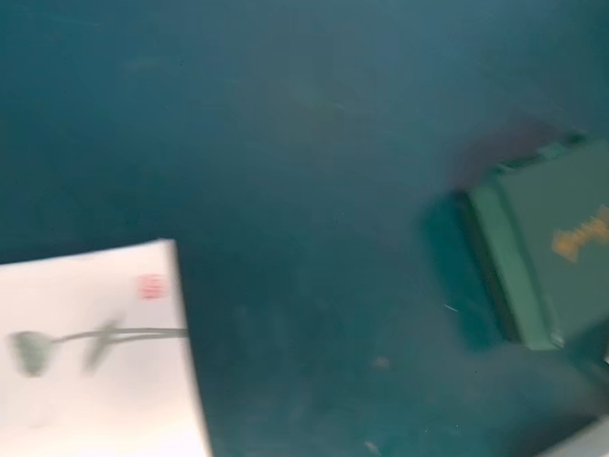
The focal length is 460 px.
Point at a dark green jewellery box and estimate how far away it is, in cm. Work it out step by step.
Position in the image: (563, 255)
Opposite edges: (528, 157), (591, 326)
Size in pixels = sqrt((591 - 528)^2 + (326 - 157)^2) = 180 px
Physical size: about 8.4 cm
Depth = focal length * physical size / size in pixels = 460 * 8.4 / 180 = 21.5 cm
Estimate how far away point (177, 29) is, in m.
0.216
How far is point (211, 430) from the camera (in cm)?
20.1
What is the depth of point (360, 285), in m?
0.230
